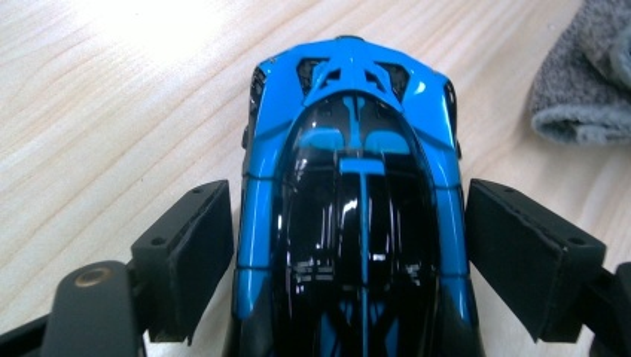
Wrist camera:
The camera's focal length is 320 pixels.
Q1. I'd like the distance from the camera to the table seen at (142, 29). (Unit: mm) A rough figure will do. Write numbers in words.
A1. one hundred forty millimetres

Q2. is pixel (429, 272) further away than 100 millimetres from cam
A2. no

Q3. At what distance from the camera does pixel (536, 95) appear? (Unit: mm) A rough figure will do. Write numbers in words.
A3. one hundred nineteen millimetres

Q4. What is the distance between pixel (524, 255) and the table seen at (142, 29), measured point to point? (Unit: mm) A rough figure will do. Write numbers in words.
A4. one hundred sixty-two millimetres

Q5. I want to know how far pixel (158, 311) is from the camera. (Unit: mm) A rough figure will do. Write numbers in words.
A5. sixty-four millimetres

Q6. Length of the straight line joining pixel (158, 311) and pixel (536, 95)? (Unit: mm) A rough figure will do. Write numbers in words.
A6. one hundred thirty-nine millimetres

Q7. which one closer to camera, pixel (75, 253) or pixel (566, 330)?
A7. pixel (566, 330)

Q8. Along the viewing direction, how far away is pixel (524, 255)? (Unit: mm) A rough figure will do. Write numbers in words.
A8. sixty-nine millimetres

